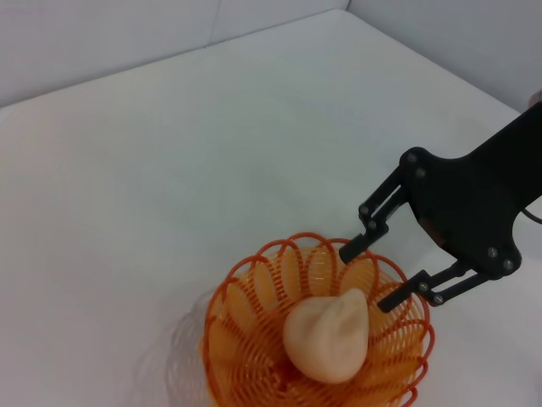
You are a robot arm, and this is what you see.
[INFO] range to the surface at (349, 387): 34.6 centimetres
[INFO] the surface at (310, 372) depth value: 33.1 centimetres
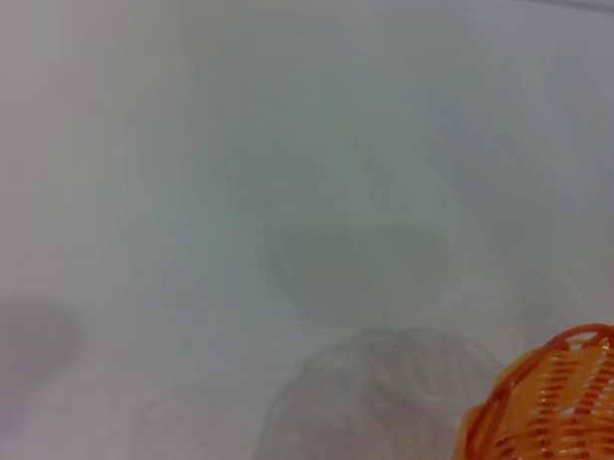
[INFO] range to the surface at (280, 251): 29.9 centimetres
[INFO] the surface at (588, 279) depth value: 40.7 centimetres
